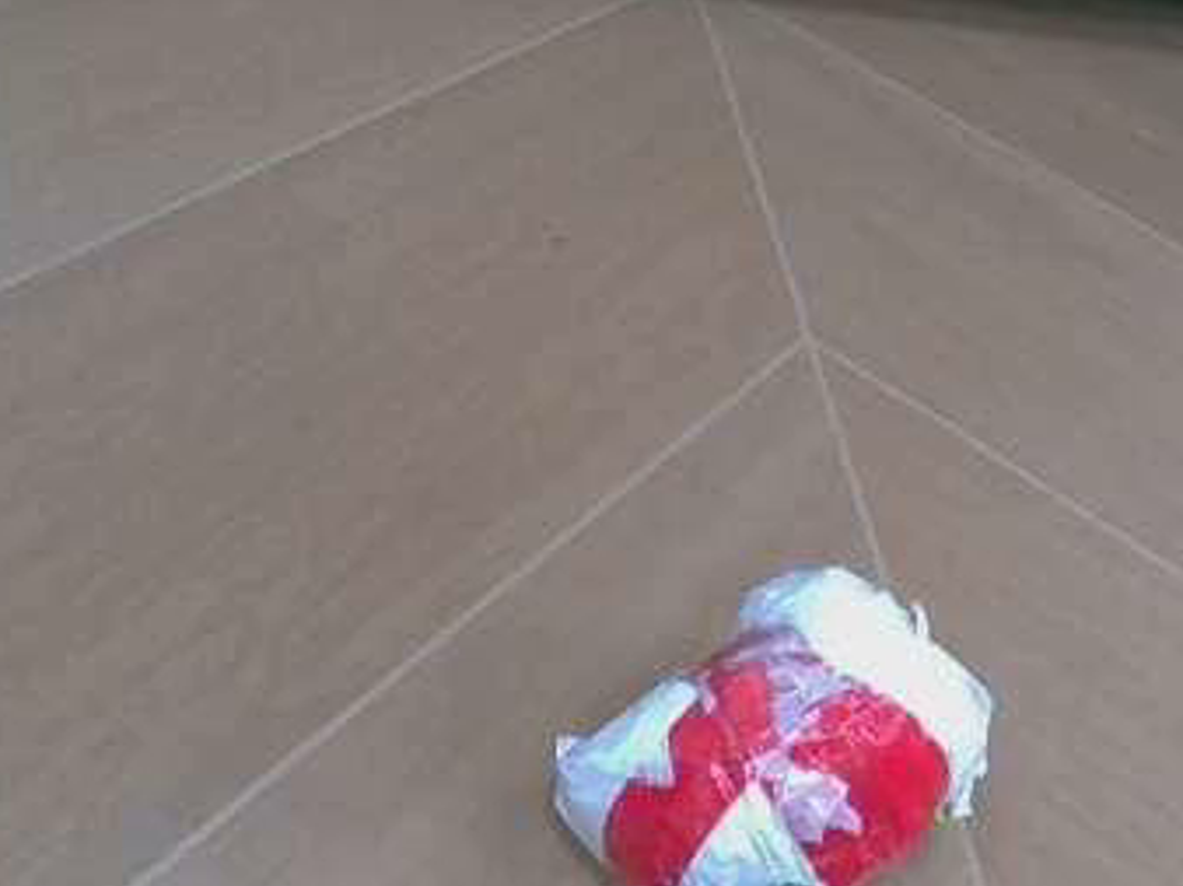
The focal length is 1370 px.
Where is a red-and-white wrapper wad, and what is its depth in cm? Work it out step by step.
Location: (778, 765)
Edges: (621, 885), (936, 646)
Size in the image = sqrt((936 - 621)^2 + (885 - 646)^2) = 395 px
True size ≈ 7.0 cm
Depth = focal length * true size / size in the image = 1370 * 7.0 / 395 = 24.3 cm
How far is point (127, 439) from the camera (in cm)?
29.8
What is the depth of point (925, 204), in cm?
42.2
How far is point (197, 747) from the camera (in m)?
0.255
